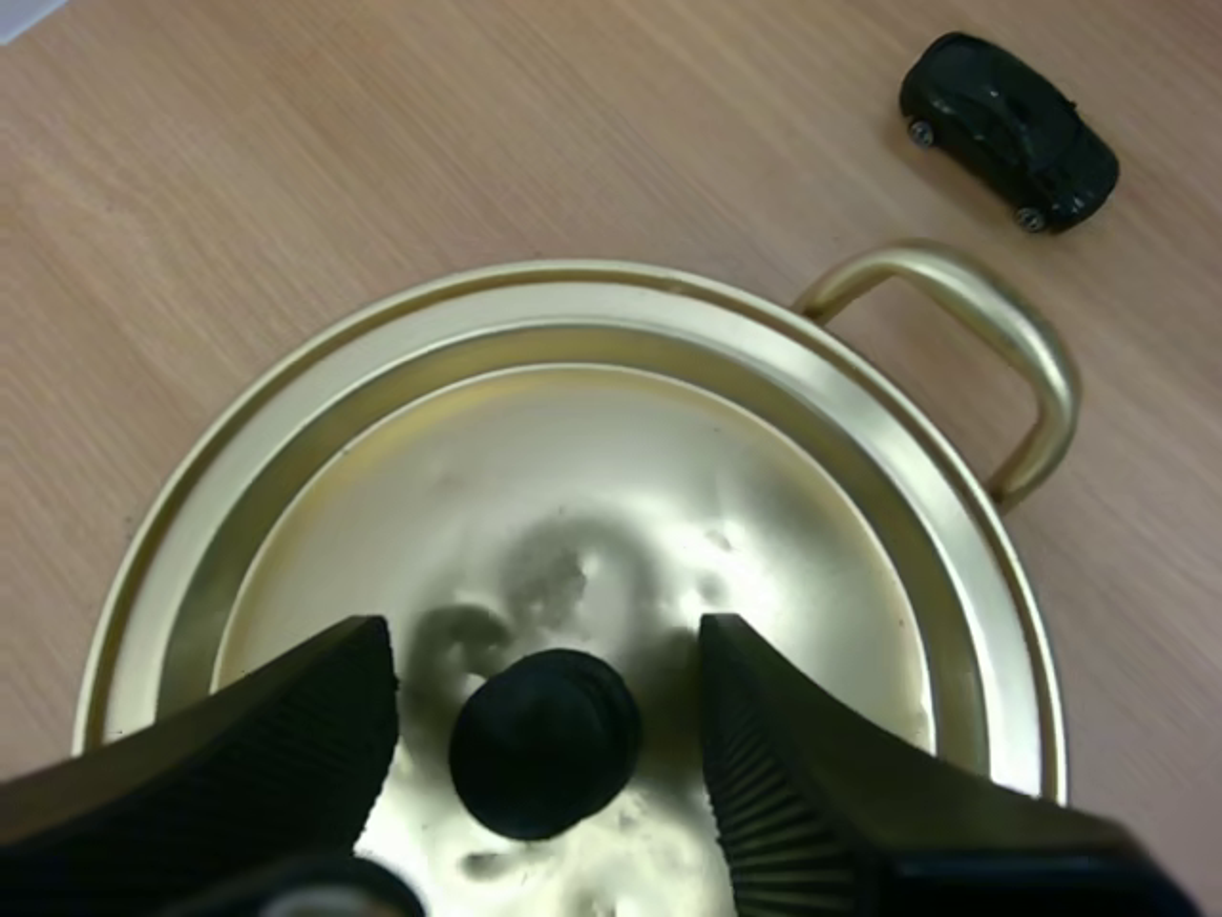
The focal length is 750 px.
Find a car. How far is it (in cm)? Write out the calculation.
Pixel: (974, 104)
Opposite edges: (919, 61), (1098, 205)
Apparent span = sqrt((1098 - 919)**2 + (205 - 61)**2) = 230 px
Actual span ~ 6.6 cm
Distance from the camera = focal length * actual span / apparent span = 750 * 6.6 / 230 = 21.5 cm
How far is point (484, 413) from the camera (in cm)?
14.8
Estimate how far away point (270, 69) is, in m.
0.249
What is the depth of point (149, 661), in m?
0.138
